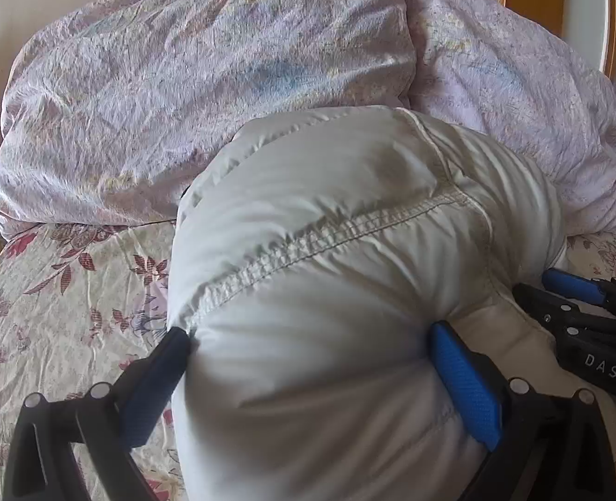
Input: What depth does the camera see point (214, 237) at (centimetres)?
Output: 11.1 centimetres.
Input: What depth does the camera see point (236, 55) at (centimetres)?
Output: 22.2 centimetres.
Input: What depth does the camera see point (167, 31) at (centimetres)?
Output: 20.5 centimetres.
